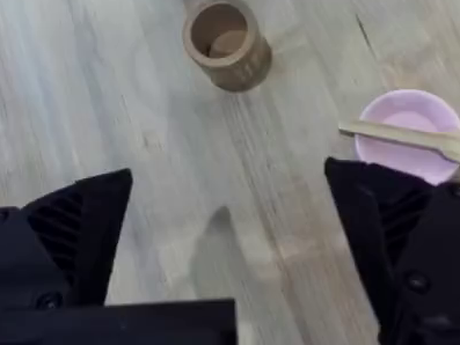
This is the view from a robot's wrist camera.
real length of the brown cup (cm)	8.0
the brown cup real width (cm)	5.2
